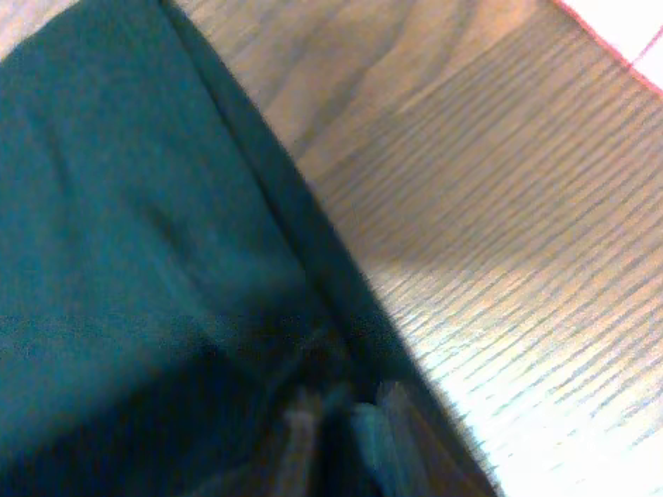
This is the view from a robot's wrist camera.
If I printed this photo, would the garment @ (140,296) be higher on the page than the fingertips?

Yes.

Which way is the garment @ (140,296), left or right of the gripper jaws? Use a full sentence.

With respect to the fingers, the garment @ (140,296) is located on the left.

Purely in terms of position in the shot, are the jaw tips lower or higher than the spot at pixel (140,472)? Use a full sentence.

The jaw tips are higher in the shot.

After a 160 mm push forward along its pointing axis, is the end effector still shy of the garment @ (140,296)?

no

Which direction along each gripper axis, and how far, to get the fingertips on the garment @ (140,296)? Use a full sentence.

It's 84 mm left, 22 mm down and 88 mm forward in the gripper's frame.

